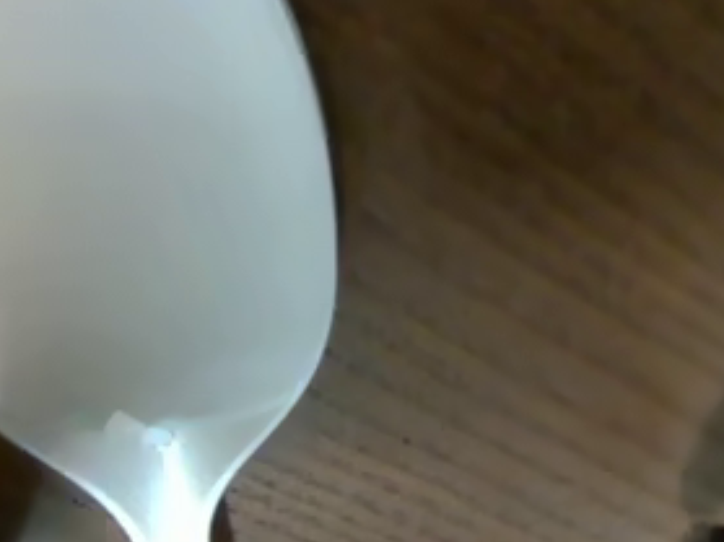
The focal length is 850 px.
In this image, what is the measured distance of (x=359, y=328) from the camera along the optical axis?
0.272 ft

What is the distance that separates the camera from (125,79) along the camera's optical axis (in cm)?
6.4

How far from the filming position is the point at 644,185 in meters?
0.078

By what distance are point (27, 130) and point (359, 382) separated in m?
0.041

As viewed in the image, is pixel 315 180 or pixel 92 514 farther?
pixel 92 514

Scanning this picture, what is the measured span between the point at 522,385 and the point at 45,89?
0.055 meters

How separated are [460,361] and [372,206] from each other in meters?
0.021

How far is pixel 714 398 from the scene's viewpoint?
95 mm

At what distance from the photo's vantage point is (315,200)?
0.071m

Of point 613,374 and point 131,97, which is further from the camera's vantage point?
point 613,374

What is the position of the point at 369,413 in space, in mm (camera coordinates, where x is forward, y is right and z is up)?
(89, 1, -15)

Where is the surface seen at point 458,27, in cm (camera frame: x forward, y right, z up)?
(6.8, 0.8, 1.9)

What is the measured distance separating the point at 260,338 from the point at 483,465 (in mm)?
33

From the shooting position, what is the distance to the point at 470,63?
0.070 metres

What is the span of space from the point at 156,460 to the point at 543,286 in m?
0.043

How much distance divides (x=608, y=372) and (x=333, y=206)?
37mm

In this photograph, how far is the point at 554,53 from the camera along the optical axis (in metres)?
0.070

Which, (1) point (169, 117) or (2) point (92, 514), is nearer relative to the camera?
(1) point (169, 117)

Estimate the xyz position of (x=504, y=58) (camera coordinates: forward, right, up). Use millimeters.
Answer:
(70, 12, 17)

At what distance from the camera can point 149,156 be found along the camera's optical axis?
6.7 centimetres

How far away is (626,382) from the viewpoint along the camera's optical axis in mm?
92
